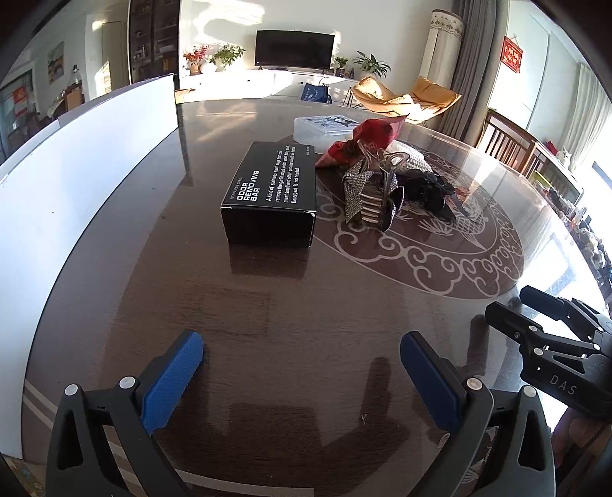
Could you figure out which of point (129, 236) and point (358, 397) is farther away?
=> It's point (129, 236).
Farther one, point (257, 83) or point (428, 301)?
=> Point (257, 83) lies farther out.
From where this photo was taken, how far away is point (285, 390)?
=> 105mm from the camera.
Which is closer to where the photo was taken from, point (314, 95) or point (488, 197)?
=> Point (488, 197) sits closer.
